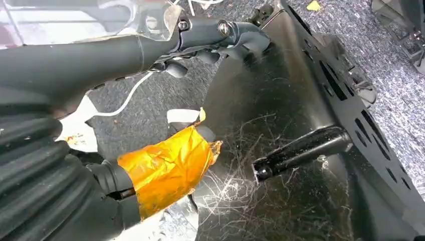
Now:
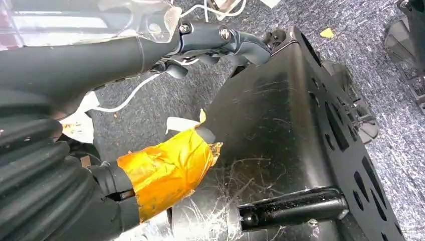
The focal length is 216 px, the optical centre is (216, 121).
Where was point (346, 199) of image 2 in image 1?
[349, 134]
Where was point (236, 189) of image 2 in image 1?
[247, 147]
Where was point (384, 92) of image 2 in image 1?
[377, 56]
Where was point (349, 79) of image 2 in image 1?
[341, 49]
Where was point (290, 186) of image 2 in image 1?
[297, 131]
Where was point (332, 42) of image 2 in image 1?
[319, 14]
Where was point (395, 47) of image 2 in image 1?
[382, 9]
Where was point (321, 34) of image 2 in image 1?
[308, 8]
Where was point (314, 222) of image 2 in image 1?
[323, 157]
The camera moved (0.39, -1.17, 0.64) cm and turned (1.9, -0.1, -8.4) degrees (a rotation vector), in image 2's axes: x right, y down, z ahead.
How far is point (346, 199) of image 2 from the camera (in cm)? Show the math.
In image 1: (349, 134)
Lens distortion: small
Without the rotation = (349, 134) rotated by (-1.9, 0.1, 8.4) degrees = (346, 161)
Parallax in y = 161 - 199 = -38 px
Pixels from centre = 161 - 121 = 40 px
Depth = (focal length * move down - pixels from centre * move ahead) / parallax = (216 * (-1.17) - 40 * 0.64) / (-38) = (-252.72 - 25.6) / (-38) = -278.32 / (-38) = 7.3 cm
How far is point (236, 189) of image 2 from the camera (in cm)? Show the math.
In image 1: (247, 147)
Lens distortion: small
Without the rotation = (247, 147) rotated by (-1.9, 0.1, 8.4) degrees = (243, 159)
Parallax in y = 159 - 189 = -30 px
Pixels from centre = 159 - 121 = 38 px
Depth = (focal length * move down - pixels from centre * move ahead) / parallax = (216 * (-1.17) - 38 * 0.64) / (-30) = (-252.72 - 24.32) / (-30) = -277.04 / (-30) = 9.2 cm
